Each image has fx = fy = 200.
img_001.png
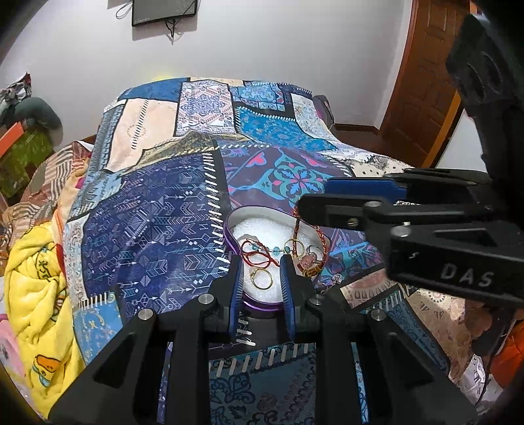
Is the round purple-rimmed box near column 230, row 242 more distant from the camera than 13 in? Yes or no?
No.
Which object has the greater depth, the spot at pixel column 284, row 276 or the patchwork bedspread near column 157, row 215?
The patchwork bedspread near column 157, row 215.
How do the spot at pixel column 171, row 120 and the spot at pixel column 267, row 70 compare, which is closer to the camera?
The spot at pixel column 171, row 120.
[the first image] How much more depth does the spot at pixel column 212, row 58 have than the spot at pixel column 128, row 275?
34.0 in.
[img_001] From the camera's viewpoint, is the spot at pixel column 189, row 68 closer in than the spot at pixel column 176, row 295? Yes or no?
No.
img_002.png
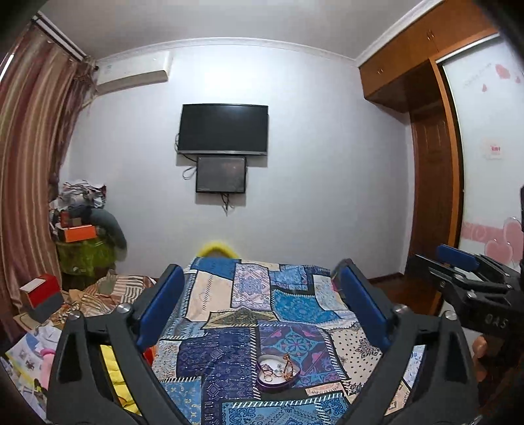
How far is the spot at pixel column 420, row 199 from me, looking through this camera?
69.0 in.
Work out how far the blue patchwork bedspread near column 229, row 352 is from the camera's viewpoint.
15.7 in.
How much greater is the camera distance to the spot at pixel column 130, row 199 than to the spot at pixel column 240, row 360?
45.0 in.
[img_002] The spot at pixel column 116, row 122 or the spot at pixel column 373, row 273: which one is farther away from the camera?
The spot at pixel column 373, row 273.
